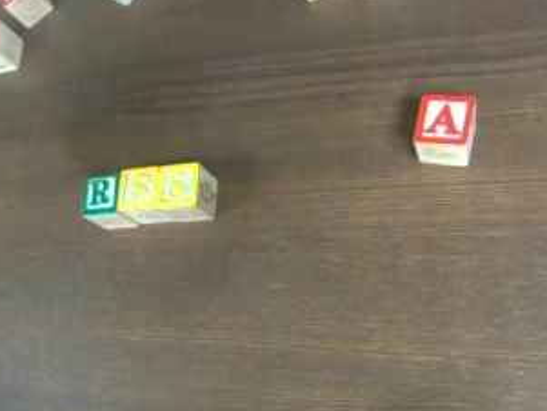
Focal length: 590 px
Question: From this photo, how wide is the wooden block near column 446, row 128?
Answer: It measures about 3.2 centimetres.

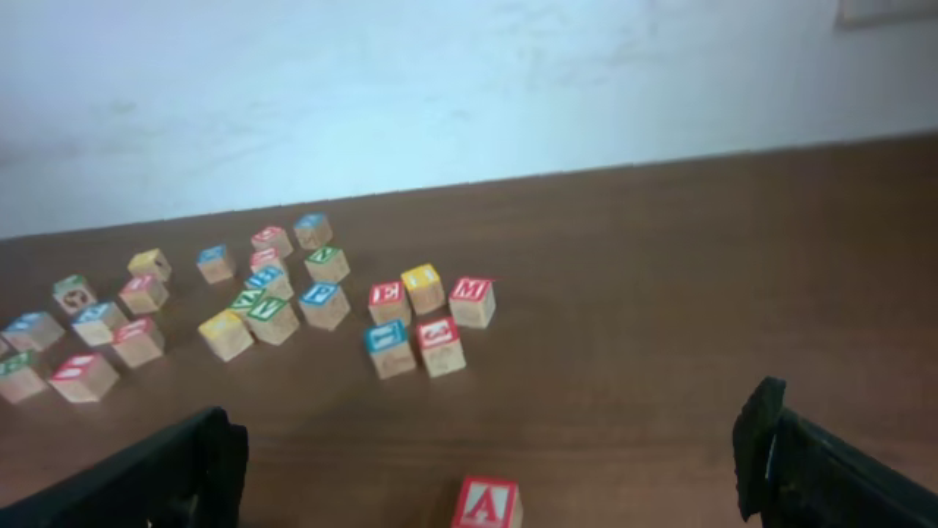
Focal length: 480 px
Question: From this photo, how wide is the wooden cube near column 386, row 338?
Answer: It measures about 3.0 centimetres.

